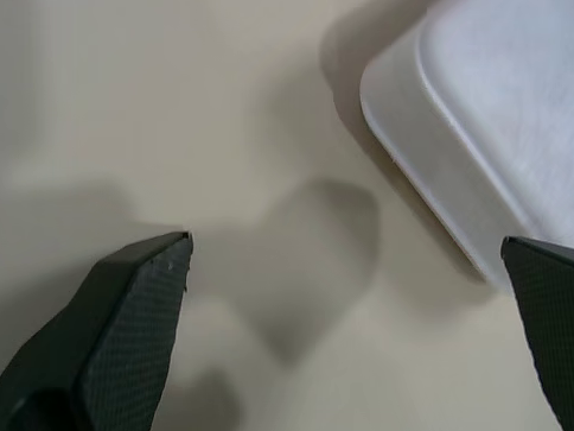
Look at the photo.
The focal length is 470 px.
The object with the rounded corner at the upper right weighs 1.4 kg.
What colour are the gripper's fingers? Black or very dark grey
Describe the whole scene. Two dark, ridged gripper fingers reach in from the lower left and right edges over a plain beige surface. A smooth white object with a rounded corner sits at the upper right, partly out of view. Soft shadows fall across the surface between the fingers.
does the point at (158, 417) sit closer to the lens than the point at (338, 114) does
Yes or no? yes
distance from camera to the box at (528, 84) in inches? 4.6 inches
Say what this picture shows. A gripper's two dark fingers are over a pale surface, with a white, round-cornered object at the upper right.
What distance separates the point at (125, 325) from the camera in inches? 2.7 inches
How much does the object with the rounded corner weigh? It weighs 1.4 kg.
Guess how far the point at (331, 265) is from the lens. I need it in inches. 4.5 inches
